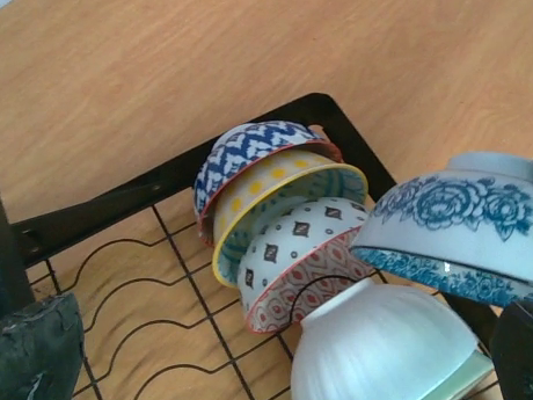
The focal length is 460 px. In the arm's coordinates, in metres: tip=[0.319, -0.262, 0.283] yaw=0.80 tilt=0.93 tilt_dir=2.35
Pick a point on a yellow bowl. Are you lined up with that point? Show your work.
Yellow bowl: at (293, 175)
Where the gripper would land if it went straight down: (276, 377)
Error right in the picture: about 0.006 m
Error up in the picture: about 0.105 m
Picture right, in the arm's axes = (cos(yaw), sin(yaw)) = (cos(0.80), sin(0.80)) = (0.697, 0.717)
Picture up, in the arm's axes = (-sin(yaw), cos(yaw)) = (-0.717, 0.697)
Move = error right * picture right + error up * picture up = 0.006 * (0.697, 0.717) + 0.105 * (-0.717, 0.697) = (-0.071, 0.077) m
Goal = tip + move = (0.319, -0.262) + (-0.071, 0.077) = (0.248, -0.185) m
Length of the move = sqrt((-0.071)^2 + 0.077^2) = 0.105 m
Lined up (within 0.02 m)? 0.105 >= 0.02, so no
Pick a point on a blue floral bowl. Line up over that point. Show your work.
Blue floral bowl: at (481, 230)
Where the gripper would land if it went straight down: (276, 377)
Error right in the picture: about 0.068 m
Error up in the picture: about 0.039 m
Picture right, in the arm's axes = (cos(yaw), sin(yaw)) = (cos(0.80), sin(0.80)) = (0.697, 0.717)
Picture up, in the arm's axes = (-sin(yaw), cos(yaw)) = (-0.717, 0.697)
Move = error right * picture right + error up * picture up = 0.068 * (0.697, 0.717) + 0.039 * (-0.717, 0.697) = (0.019, 0.076) m
Goal = tip + move = (0.319, -0.262) + (0.019, 0.076) = (0.338, -0.186) m
Length of the move = sqrt(0.019^2 + 0.076^2) = 0.078 m
Already lined up (within 0.02 m)? 0.078 >= 0.02, so no
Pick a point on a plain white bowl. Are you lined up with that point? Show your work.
Plain white bowl: at (378, 347)
Where the gripper would land if it went straight down: (276, 377)
Error right in the picture: about 0.052 m
Error up in the picture: about 0.011 m
Picture right, in the arm's axes = (cos(yaw), sin(yaw)) = (cos(0.80), sin(0.80)) = (0.697, 0.717)
Picture up, in the arm's axes = (-sin(yaw), cos(yaw)) = (-0.717, 0.697)
Move = error right * picture right + error up * picture up = 0.052 * (0.697, 0.717) + 0.011 * (-0.717, 0.697) = (0.028, 0.045) m
Goal = tip + move = (0.319, -0.262) + (0.028, 0.045) = (0.347, -0.217) m
Length of the move = sqrt(0.028^2 + 0.045^2) = 0.053 m
Lined up (within 0.02 m)? 0.053 >= 0.02, so no
